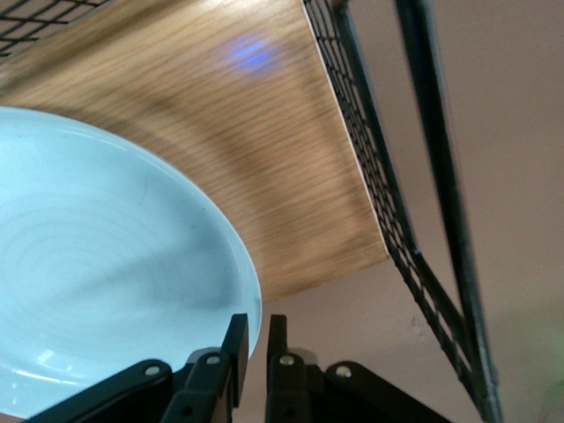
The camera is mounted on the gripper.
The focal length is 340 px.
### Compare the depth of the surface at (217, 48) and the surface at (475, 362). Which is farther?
surface at (217, 48)

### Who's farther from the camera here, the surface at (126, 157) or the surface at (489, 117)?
surface at (489, 117)

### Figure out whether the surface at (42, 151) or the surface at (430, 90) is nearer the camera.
surface at (430, 90)

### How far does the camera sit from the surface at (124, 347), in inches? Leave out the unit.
7.5

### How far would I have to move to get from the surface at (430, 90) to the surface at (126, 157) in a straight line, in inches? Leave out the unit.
4.3

